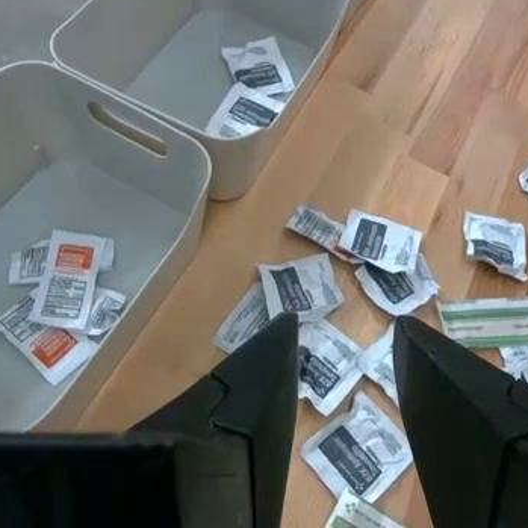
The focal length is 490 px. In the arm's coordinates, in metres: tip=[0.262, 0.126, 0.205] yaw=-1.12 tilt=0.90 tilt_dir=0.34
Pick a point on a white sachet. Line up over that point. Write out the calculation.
White sachet: pixel (256, 64)
Where the gripper would land: (279, 473)
Gap right in the picture ~ -0.033 m
Gap up in the picture ~ 0.307 m
Picture right, in the arm's axes = (cos(yaw), sin(yaw)) = (cos(-1.12), sin(-1.12)) = (0.436, -0.900)
Picture up, in the arm's axes = (-sin(yaw), cos(yaw)) = (0.900, 0.436)
Move = gap right * picture right + gap up * picture up = -0.033 * (0.436, -0.900) + 0.307 * (0.900, 0.436) = (0.262, 0.164) m
Goal = tip + move = (0.262, 0.126) + (0.262, 0.164) = (0.524, 0.290) m
Distance to move = sqrt(0.262**2 + 0.164**2) = 0.309 m
Lined up already (within 0.02 m)? 0.309 >= 0.02, so no
